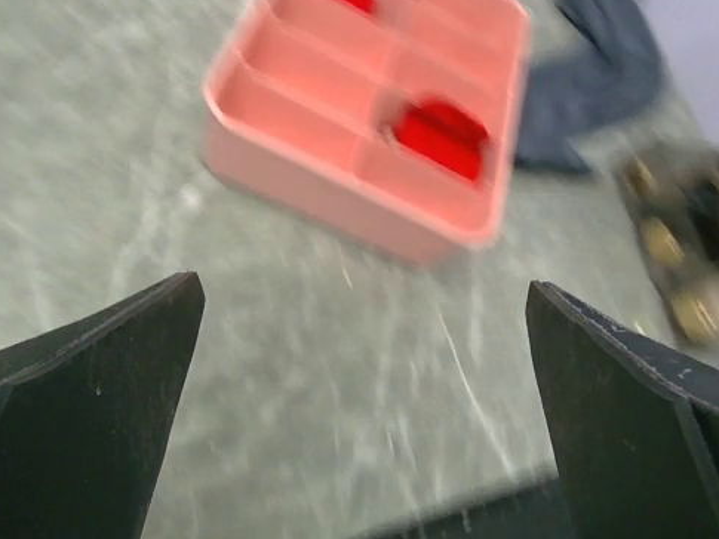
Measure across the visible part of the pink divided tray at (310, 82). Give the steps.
True size ~ 24.3 cm
Opposite edges: (245, 12), (510, 169)
Size in pixels = sqrt((510 - 245)**2 + (169 - 12)**2) = 308 px
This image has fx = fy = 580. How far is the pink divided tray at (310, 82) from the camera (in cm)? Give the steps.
Distance = focal length * true size / size in pixels = 580 * 24.3 / 308 = 45.8 cm
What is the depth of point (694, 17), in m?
0.85
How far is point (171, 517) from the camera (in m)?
0.35
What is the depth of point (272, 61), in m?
0.49
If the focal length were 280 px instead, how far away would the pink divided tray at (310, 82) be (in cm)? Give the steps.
Distance = focal length * true size / size in pixels = 280 * 24.3 / 308 = 22.1 cm
